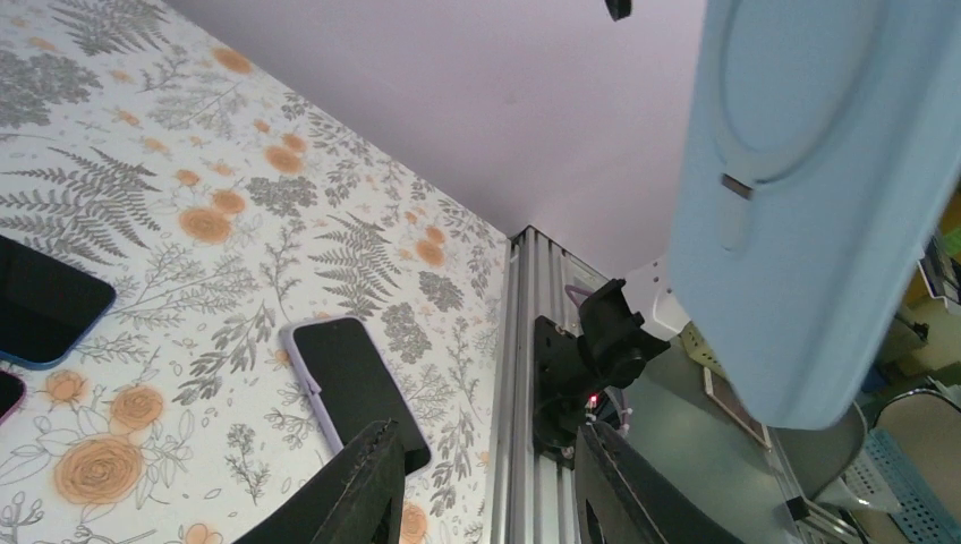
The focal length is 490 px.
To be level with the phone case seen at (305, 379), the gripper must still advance 23.5 cm.
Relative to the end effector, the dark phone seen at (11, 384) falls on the left.
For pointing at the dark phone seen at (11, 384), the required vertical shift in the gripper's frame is down.
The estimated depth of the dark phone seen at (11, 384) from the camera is 26.8 cm.
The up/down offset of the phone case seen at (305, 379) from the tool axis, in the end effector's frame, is 16.5 cm down.
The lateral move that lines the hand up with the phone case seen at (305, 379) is 14.3 cm to the left.
